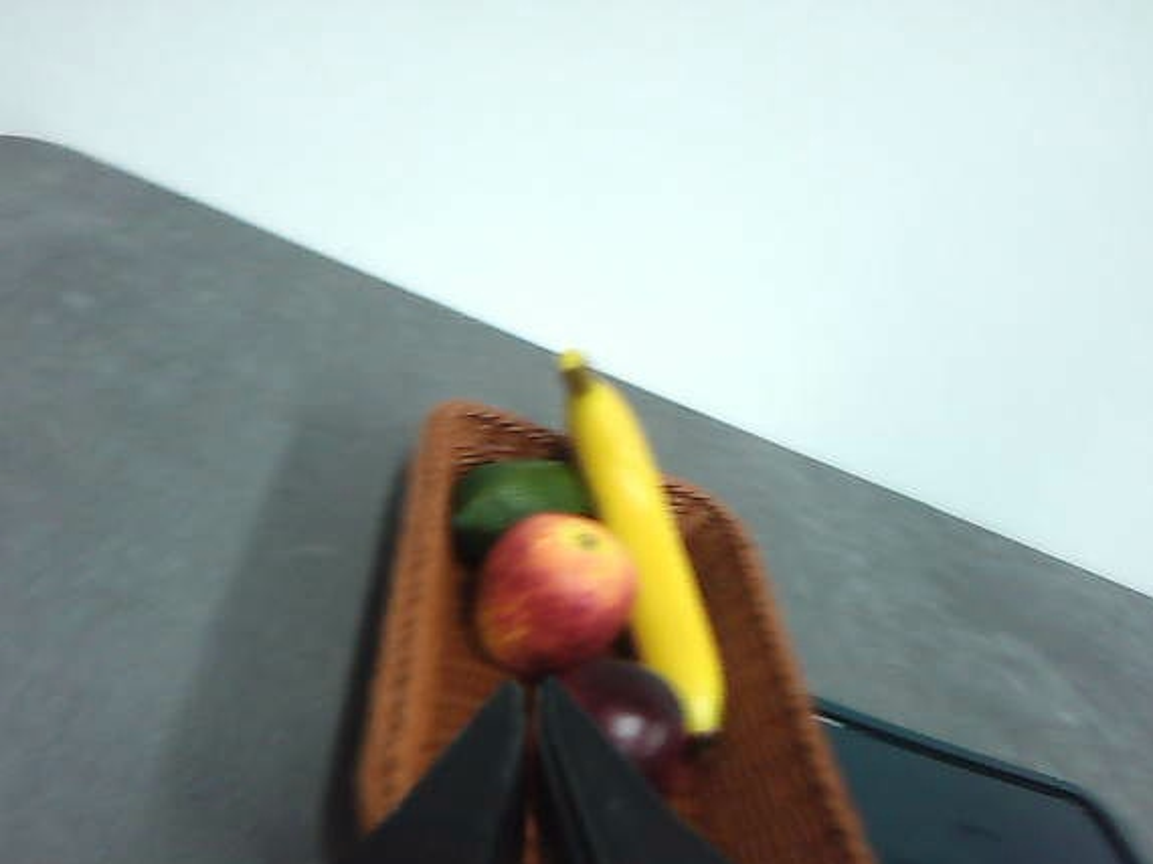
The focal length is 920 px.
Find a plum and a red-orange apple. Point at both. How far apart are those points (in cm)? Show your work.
Plum: pixel (636, 713), depth: about 34.0 cm
Red-orange apple: pixel (555, 587), depth: about 38.5 cm
Difference across the image: about 5.0 cm
Depth difference = 38.5 - 34.0 = 4.5 cm
Total distance = sqrt(difference across the image^2 + depth difference^2) = sqrt(5.0^2 + 4.5^2) = 6.7 cm
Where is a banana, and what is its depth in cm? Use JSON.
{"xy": [642, 543], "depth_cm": 45.5}
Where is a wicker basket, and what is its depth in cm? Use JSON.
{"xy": [399, 670], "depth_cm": 31.3}
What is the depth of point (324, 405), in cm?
55.2
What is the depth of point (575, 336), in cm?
77.5
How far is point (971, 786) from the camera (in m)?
0.527
